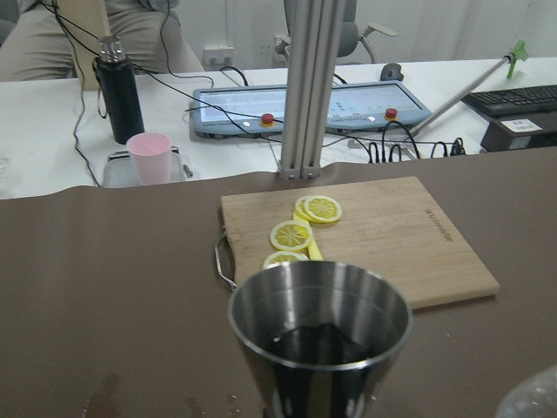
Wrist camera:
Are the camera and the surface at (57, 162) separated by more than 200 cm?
No
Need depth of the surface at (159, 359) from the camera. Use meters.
0.434 m
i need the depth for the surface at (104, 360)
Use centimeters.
43.0 cm
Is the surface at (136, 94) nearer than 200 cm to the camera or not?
Yes
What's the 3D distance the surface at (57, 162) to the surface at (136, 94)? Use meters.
0.221 m
